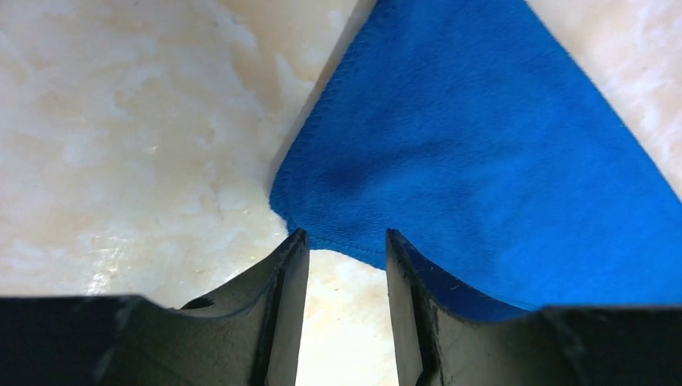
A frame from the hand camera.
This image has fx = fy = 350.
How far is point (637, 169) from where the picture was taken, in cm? Roughly 24.2 cm.
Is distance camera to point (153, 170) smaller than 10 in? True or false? True
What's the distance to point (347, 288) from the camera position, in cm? About 21.5 cm from the camera.
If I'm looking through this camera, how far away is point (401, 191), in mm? Around 183 mm.
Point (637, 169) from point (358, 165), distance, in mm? 213 mm or so.
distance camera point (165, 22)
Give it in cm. 11.4 cm, roughly.
